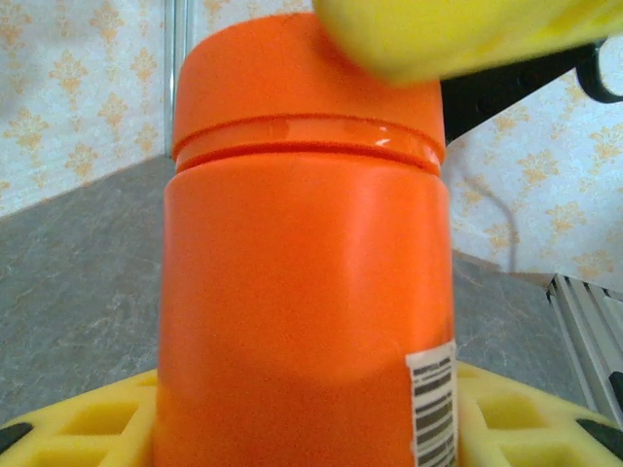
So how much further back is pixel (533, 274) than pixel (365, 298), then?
23.6 inches
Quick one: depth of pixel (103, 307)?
15.2 inches
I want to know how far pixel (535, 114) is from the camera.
21.6 inches
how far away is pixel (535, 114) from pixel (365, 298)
24.5 inches
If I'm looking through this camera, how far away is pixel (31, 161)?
19.7 inches
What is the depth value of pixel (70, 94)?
20.6 inches
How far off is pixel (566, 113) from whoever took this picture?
21.1 inches
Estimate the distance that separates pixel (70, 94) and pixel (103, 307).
12.7 inches
